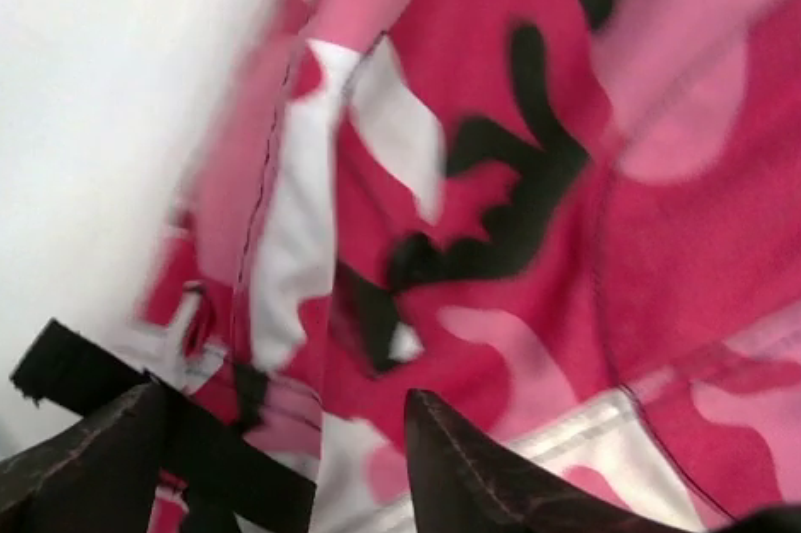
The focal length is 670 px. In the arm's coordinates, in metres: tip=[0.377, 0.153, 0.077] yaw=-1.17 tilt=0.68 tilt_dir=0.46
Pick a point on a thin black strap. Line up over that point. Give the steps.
Thin black strap: at (198, 450)
Spot straight below the gripper: (293, 364)
Offset right in the picture ≈ -0.019 m
Offset up in the picture ≈ -0.011 m
Picture right, in the arm's axes = (cos(yaw), sin(yaw)) = (cos(-1.17), sin(-1.17)) = (0.390, -0.921)
Picture up, in the arm's axes = (-sin(yaw), cos(yaw)) = (0.921, 0.390)
Move = offset right × picture right + offset up × picture up = -0.019 × (0.390, -0.921) + (-0.011) × (0.921, 0.390) = (-0.018, 0.013) m
New position = tip + move = (0.377, 0.153) + (-0.018, 0.013) = (0.359, 0.166) m
Length of the move = √((-0.018)² + 0.013²) = 0.022 m
Already lined up (within 0.02 m)? 0.022 ≥ 0.02, so no
